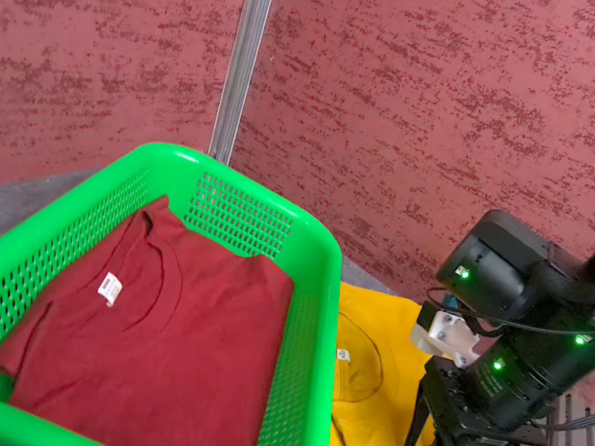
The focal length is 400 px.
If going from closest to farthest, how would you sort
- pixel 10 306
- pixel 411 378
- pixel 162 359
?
pixel 10 306
pixel 162 359
pixel 411 378

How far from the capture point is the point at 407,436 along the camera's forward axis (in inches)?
14.80

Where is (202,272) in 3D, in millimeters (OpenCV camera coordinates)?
(-111, 56, 467)

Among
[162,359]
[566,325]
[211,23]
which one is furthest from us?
[211,23]

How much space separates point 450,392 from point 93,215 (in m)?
0.354

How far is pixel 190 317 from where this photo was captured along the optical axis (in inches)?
15.99

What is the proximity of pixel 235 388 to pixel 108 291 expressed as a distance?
0.485 feet

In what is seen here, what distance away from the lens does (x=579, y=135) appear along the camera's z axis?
20.76 inches

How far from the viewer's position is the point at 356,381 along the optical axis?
44.8 centimetres

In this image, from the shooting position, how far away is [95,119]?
61.4 centimetres

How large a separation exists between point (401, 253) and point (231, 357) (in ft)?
1.323

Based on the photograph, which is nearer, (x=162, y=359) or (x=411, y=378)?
(x=162, y=359)

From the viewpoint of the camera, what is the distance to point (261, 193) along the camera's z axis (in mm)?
523

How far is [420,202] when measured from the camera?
66.3 cm

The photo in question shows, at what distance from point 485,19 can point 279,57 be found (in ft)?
1.152

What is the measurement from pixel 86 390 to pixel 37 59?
40.2 centimetres

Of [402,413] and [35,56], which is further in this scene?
[35,56]

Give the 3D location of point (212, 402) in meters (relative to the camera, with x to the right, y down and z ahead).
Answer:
(-0.075, 0.151, 0.348)

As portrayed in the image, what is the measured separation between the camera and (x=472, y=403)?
31.9 centimetres

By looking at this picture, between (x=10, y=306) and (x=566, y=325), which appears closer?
(x=566, y=325)

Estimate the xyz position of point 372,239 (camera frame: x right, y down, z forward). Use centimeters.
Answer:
(13.8, 3.1, 72.5)

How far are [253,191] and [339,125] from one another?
0.265 metres

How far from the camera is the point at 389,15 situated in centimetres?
63.3
